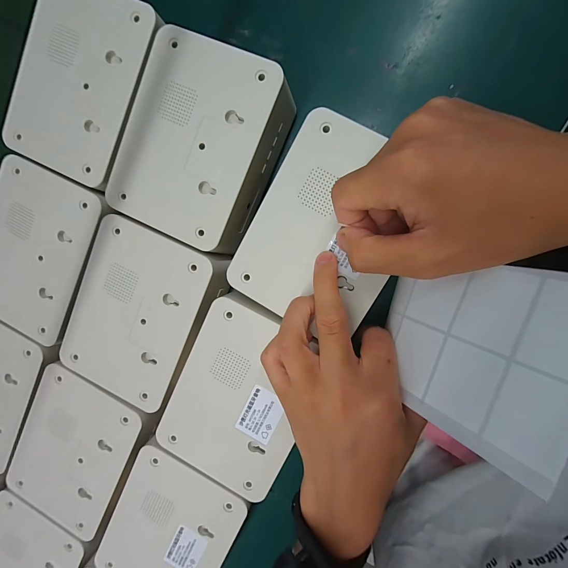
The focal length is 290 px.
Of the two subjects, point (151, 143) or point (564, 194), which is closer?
point (564, 194)

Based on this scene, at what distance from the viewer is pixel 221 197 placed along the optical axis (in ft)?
0.703

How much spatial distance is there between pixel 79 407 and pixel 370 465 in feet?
0.783

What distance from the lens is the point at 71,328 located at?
9.69 inches

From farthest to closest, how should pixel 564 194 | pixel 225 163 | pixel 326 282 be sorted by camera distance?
pixel 225 163 → pixel 326 282 → pixel 564 194

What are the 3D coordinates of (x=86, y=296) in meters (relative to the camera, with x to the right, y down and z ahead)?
(-0.163, 0.010, 0.240)

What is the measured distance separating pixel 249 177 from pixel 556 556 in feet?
1.146

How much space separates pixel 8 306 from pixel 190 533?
0.821 feet

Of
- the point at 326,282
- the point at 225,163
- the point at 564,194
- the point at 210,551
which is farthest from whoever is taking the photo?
the point at 210,551

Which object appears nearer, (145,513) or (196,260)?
(196,260)

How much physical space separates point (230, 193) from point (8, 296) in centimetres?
21.9

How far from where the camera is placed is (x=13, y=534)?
10.70 inches

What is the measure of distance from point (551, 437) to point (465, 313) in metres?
0.063

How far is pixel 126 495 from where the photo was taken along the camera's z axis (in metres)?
0.249

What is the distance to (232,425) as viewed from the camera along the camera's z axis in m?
0.227

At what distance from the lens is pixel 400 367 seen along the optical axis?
186mm

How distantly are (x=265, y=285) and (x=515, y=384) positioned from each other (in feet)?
0.503

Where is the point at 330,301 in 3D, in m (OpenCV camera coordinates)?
(0.029, 0.011, 0.179)

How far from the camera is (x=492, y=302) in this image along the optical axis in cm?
15.1

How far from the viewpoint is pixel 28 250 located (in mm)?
244

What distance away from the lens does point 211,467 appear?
0.770 feet

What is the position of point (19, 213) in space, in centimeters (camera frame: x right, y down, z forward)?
(-22.2, -5.9, 24.4)

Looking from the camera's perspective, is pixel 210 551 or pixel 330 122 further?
pixel 210 551
